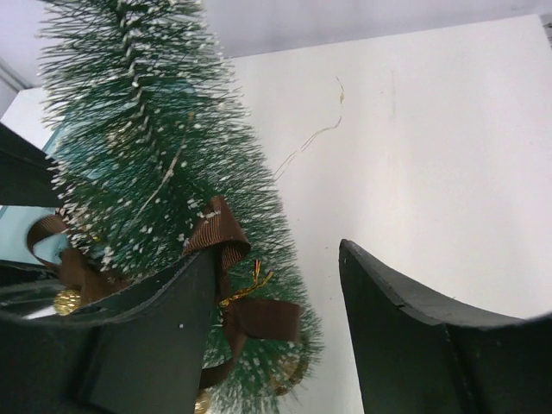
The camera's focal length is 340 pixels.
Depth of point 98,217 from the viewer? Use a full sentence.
Relative to the camera, point 98,217 sits at a depth of 14.8 cm.
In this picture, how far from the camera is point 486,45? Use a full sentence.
The picture puts point 486,45 at a depth of 52.1 cm.
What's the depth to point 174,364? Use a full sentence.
The depth of point 174,364 is 9.2 cm.
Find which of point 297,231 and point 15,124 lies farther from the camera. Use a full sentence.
Seen from the camera, of point 297,231 and point 15,124 the further one is point 15,124.
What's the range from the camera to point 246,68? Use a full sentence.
The depth of point 246,68 is 64.2 cm.
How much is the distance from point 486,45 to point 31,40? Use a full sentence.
distance from point 486,45 to point 31,40 is roughly 89.8 cm
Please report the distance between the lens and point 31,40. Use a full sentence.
Looking through the camera, point 31,40 is about 73.0 cm away.
